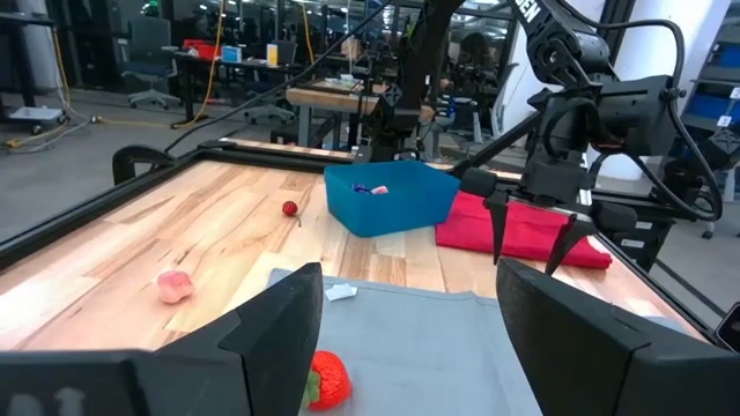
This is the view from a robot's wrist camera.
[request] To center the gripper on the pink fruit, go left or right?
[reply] Left
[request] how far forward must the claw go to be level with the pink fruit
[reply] 20.8 centimeters
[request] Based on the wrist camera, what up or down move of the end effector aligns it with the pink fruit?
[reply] Down by 12.9 centimeters
